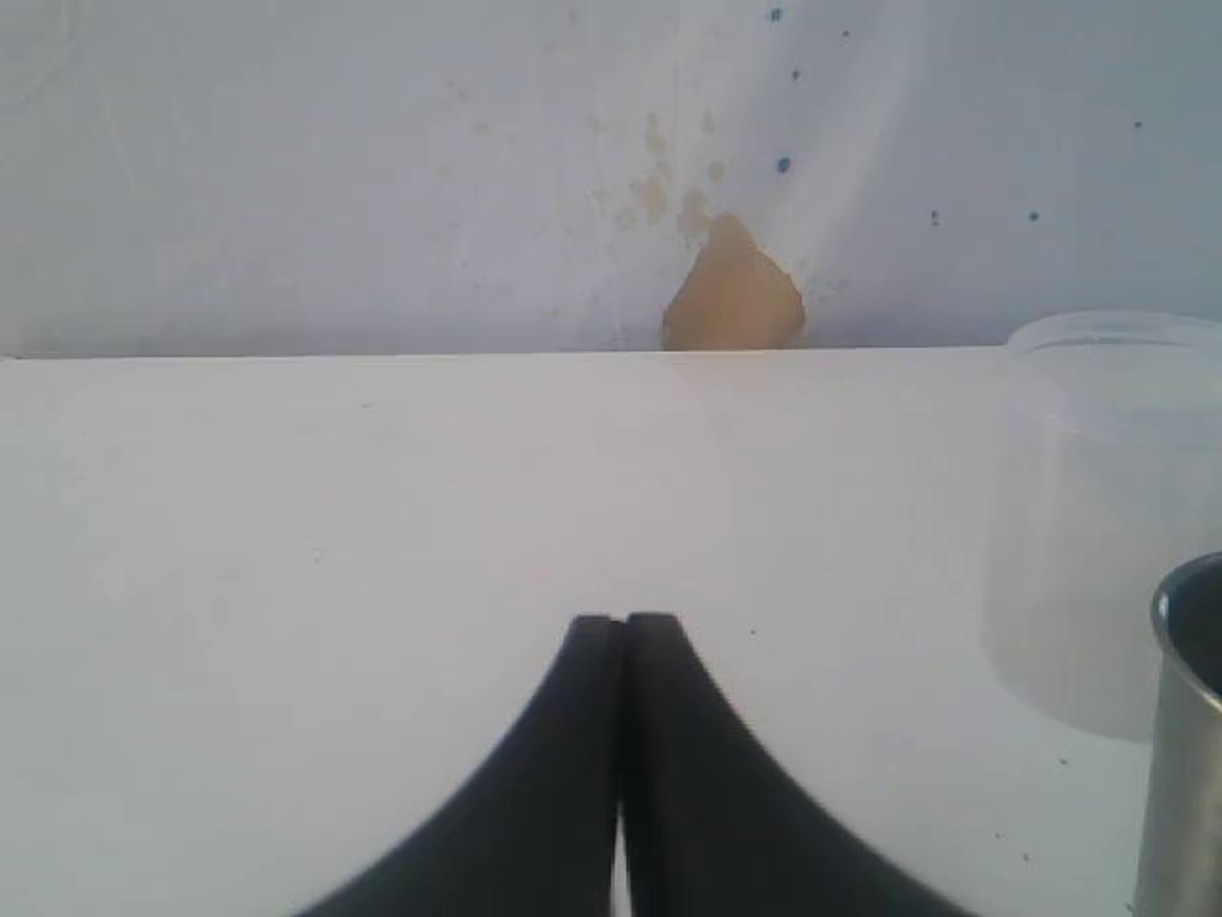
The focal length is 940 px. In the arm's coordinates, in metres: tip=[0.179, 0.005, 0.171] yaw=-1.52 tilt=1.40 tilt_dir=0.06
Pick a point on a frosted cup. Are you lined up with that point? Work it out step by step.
Frosted cup: at (1106, 516)
Spot straight below the gripper: below the picture
Gap right in the picture ≈ 0.165 m
Gap up in the picture ≈ 0.179 m
Picture right, in the arm's axes = (cos(yaw), sin(yaw)) = (cos(-1.52), sin(-1.52)) = (0.051, -0.999)
Picture up, in the arm's axes = (-sin(yaw), cos(yaw)) = (0.999, 0.051)
Move = gap right * picture right + gap up * picture up = 0.165 * (0.051, -0.999) + 0.179 * (0.999, 0.051) = (0.187, -0.156) m
Target = tip + move = (0.179, 0.005) + (0.187, -0.156) = (0.366, -0.151) m
Length of the move = sqrt(0.187^2 + (-0.156)^2) = 0.244 m
Lined up (within 0.02 m)? 0.244 >= 0.02, so no
